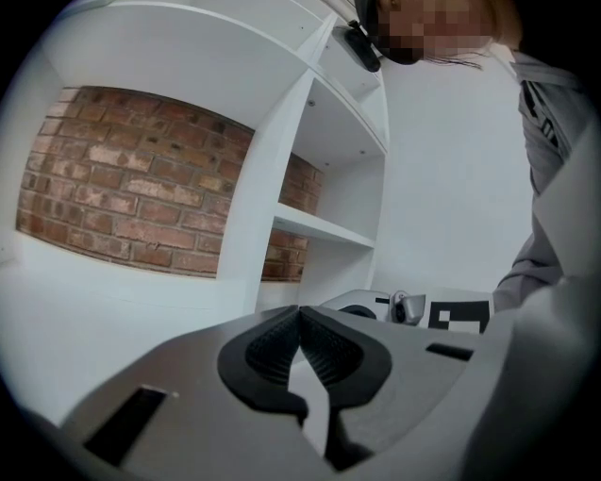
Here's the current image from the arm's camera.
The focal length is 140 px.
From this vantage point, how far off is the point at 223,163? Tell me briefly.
The point at 223,163 is at a depth of 36.1 centimetres.
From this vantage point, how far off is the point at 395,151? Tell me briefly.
The point at 395,151 is at a depth of 59.8 centimetres.
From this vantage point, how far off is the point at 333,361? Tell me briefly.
The point at 333,361 is at a depth of 7.0 centimetres.
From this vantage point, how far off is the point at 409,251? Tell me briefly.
The point at 409,251 is at a depth of 51.4 centimetres.
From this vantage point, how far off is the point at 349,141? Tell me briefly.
The point at 349,141 is at a depth of 30.2 centimetres.
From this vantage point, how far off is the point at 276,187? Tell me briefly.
The point at 276,187 is at a depth of 14.5 centimetres.
